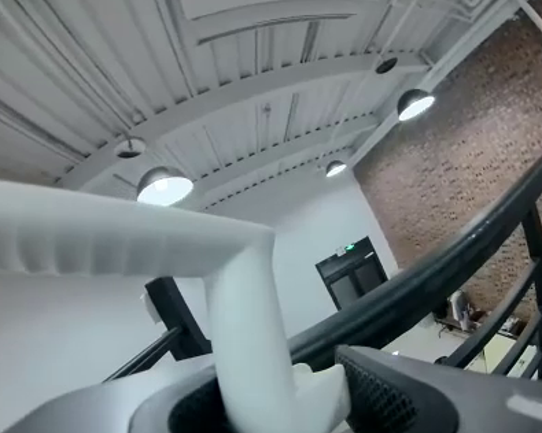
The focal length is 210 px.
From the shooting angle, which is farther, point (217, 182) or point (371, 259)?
point (371, 259)

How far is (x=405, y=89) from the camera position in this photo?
3440 millimetres

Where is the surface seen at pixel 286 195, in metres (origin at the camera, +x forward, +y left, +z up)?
(5.832, -0.417, 0.603)

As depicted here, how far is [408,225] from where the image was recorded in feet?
15.96

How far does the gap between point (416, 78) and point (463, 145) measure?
5.034 ft

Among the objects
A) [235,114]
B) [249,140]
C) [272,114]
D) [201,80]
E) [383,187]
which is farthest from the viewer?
[383,187]

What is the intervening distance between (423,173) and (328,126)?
90.40 inches

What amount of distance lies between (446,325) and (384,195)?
14.822ft

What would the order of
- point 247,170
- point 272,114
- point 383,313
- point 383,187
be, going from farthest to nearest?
point 383,187
point 247,170
point 272,114
point 383,313

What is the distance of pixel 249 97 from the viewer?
218.1 cm

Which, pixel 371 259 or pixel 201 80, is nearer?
pixel 201 80

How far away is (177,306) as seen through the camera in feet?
4.04

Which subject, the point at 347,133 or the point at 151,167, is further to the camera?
the point at 347,133

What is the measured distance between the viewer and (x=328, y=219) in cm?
578.6

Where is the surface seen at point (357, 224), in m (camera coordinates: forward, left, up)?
(5.830, -2.549, -0.178)

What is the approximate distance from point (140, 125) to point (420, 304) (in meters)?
2.73

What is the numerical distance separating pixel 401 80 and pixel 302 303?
5.79 m

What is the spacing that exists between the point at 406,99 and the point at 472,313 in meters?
4.87

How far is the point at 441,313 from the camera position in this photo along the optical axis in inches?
173.79

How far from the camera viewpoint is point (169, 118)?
2.10 m

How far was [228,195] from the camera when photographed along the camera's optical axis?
5611mm

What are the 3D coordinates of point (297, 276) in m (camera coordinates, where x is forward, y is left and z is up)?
(5.431, -0.702, -1.618)

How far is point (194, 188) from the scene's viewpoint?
13.122 ft
